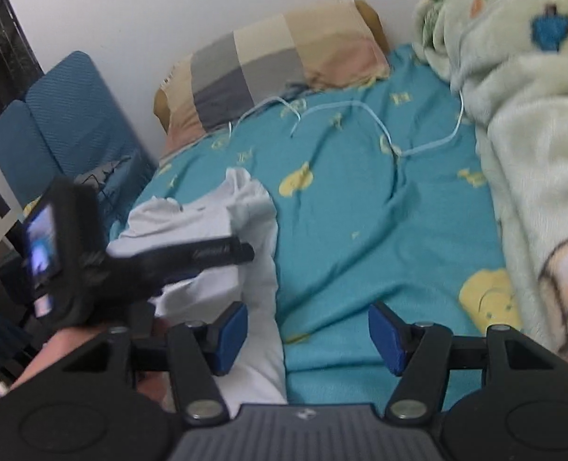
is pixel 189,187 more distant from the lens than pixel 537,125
Yes.

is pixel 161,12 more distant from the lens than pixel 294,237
Yes.

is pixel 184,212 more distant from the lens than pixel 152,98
No.

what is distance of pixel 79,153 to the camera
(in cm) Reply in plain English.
128.2 centimetres, roughly.

